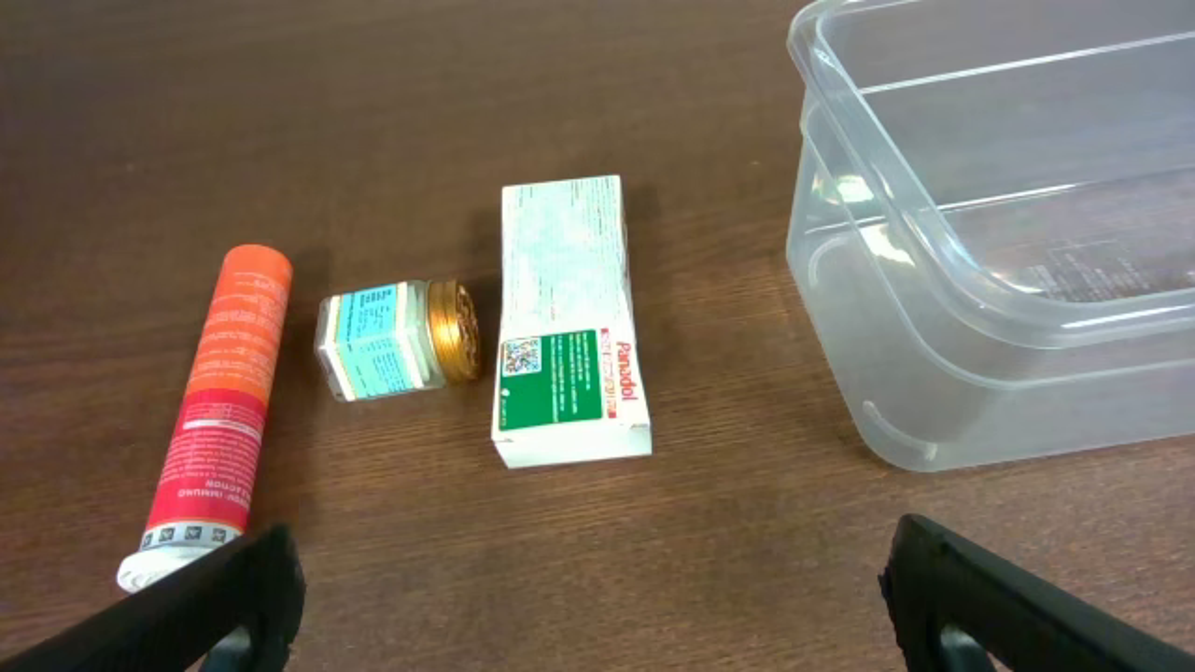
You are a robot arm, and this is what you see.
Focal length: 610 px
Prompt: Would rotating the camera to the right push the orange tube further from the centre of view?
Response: yes

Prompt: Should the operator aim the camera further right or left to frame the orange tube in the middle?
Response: left

